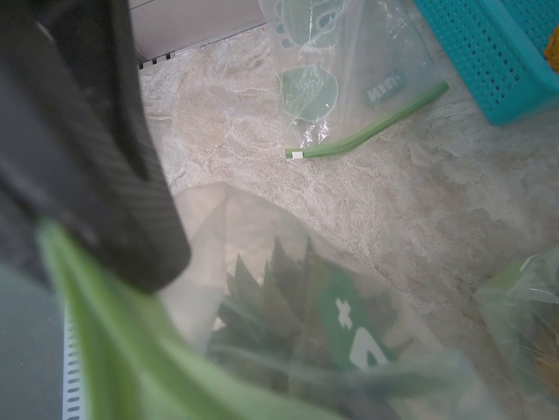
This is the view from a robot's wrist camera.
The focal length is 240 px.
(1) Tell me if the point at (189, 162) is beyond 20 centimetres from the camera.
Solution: yes
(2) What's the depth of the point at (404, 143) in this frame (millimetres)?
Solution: 346 millimetres
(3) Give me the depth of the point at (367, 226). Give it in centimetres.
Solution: 32.1 centimetres
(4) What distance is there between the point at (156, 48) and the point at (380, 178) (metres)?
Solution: 0.528 metres
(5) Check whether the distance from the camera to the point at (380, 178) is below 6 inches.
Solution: no
